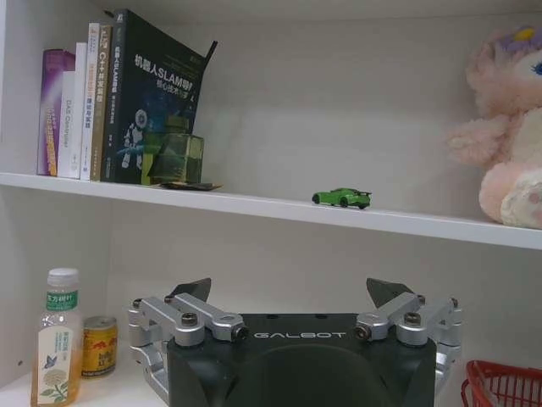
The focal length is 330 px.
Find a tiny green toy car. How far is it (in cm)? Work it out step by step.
Location: (340, 197)
Edges: (313, 194), (370, 200)
Apparent size = sqrt((370 - 313)**2 + (200 - 194)**2) = 57 px
Physical size ~ 7.5 cm
Distance = focal length * physical size / apparent size = 330 * 7.5 / 57 = 43.4 cm
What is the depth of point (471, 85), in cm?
47.2
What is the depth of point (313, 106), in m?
0.602
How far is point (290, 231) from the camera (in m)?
0.619
